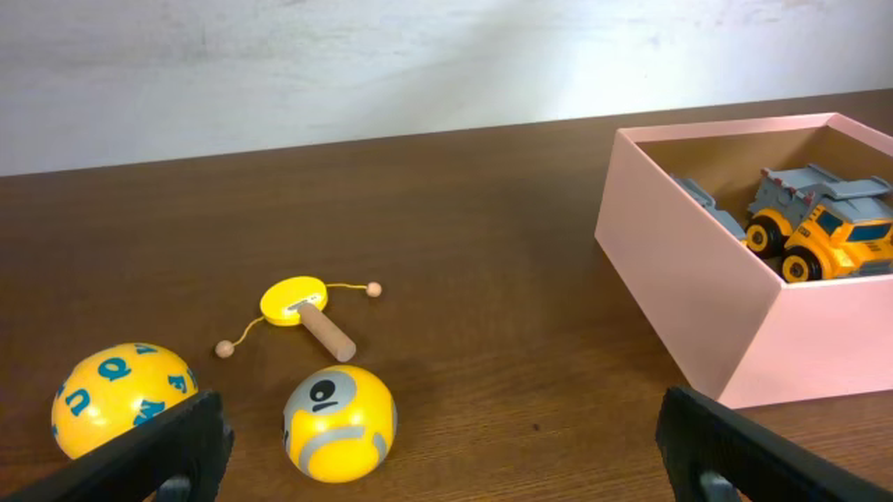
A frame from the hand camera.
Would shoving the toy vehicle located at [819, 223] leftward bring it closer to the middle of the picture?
yes
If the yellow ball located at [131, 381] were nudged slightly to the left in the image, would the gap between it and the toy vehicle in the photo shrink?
no
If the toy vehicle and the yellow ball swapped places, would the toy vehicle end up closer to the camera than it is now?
yes
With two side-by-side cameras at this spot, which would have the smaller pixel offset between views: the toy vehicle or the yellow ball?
the toy vehicle
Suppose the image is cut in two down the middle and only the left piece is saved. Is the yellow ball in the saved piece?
yes
